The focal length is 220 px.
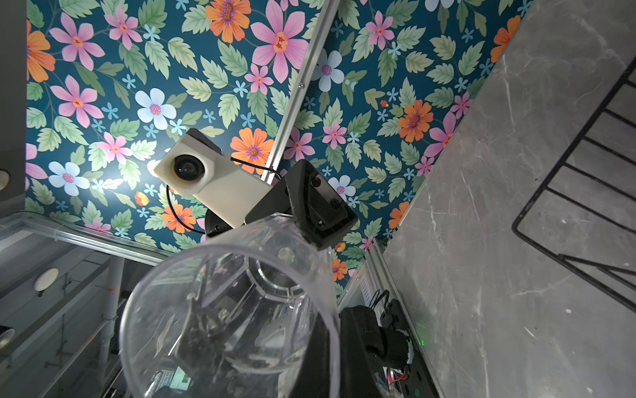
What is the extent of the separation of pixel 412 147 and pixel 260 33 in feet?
1.537

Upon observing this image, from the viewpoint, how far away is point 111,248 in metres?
0.628

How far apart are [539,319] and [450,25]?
582mm

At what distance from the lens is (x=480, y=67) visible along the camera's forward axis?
0.574 m

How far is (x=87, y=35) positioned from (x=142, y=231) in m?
0.456

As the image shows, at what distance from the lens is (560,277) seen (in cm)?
28.1

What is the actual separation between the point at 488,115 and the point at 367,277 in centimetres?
50.2

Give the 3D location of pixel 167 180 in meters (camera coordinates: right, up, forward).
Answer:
(-0.127, 0.008, 0.170)

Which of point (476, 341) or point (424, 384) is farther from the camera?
point (424, 384)

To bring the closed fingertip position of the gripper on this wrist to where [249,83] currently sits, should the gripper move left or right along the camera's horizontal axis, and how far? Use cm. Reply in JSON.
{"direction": "left", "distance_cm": 20.0}

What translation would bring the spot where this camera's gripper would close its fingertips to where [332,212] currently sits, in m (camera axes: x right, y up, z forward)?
(0.001, 0.035, 0.081)

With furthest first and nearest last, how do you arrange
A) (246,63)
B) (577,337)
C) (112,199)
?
(112,199) > (246,63) > (577,337)

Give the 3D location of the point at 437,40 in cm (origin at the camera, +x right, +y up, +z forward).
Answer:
(25.3, 34.6, 54.3)

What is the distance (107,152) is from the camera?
56.7 centimetres

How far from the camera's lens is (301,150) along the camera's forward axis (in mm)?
613

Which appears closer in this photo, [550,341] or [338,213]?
[338,213]

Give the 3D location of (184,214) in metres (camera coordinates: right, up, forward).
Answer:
(-0.433, -0.061, 0.646)

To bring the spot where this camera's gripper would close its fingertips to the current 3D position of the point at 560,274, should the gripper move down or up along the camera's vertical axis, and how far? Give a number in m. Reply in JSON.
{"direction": "down", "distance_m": 0.048}

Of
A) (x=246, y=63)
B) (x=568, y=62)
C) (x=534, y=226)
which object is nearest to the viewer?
(x=534, y=226)

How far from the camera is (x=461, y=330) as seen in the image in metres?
0.375

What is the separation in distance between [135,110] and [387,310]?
2.493 feet

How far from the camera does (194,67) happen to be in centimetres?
51.7

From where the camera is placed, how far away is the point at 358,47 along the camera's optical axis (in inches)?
21.00

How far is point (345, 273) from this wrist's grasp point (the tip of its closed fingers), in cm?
72.5

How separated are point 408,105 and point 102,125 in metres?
0.771

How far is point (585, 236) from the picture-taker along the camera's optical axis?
273 mm

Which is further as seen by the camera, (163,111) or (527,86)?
(163,111)
